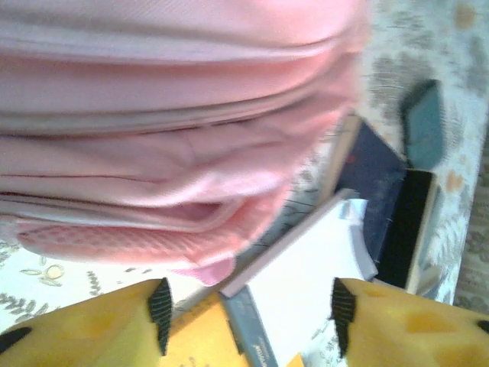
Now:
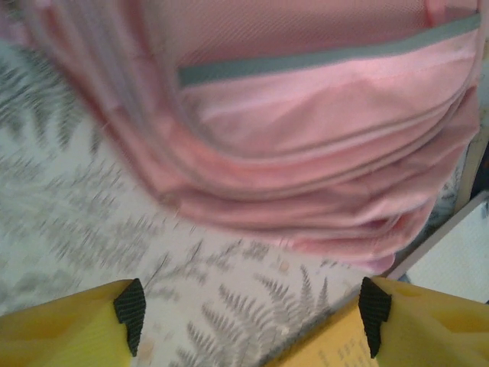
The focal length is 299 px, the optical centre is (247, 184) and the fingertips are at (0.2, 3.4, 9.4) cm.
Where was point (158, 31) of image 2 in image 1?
out of view
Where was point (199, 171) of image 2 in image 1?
out of view
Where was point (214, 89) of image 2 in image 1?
out of view
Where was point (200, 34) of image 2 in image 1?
out of view
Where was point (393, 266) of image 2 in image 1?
[232, 275]
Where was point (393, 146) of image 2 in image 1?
[244, 94]
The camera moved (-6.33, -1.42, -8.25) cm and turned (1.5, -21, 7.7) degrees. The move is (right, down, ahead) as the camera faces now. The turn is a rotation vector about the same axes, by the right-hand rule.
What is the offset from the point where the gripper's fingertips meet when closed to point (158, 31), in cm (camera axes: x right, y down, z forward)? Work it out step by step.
Match in image 1: out of view, so can't triangulate
Estimated depth ≈ 14.4 cm
Right of the camera = (x - centre x) × depth / focal length = (158 - 247) × 14.4 / 299 = -4.3 cm
Down from the camera = (y - centre y) × depth / focal length = (31 - 184) × 14.4 / 299 = -7.4 cm
Offset = (right, down, depth) - fingertips = (-4.3, -7.4, 14.4) - (0.2, 3.4, 9.4) = (-4.5, -10.8, 5.0) cm
If I closed now, would that point be between the fingertips? no
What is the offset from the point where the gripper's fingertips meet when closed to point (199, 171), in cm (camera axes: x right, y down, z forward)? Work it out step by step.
Match in image 1: out of view, so can't triangulate
Estimated depth ≈ 18.0 cm
Right of the camera = (x - centre x) × depth / focal length = (199 - 247) × 18.0 / 299 = -2.9 cm
Down from the camera = (y - centre y) × depth / focal length = (171 - 184) × 18.0 / 299 = -0.8 cm
Offset = (right, down, depth) - fingertips = (-2.9, -0.8, 18.0) - (0.2, 3.4, 9.4) = (-3.1, -4.2, 8.6) cm
If I closed now, would that point be between the fingertips? no
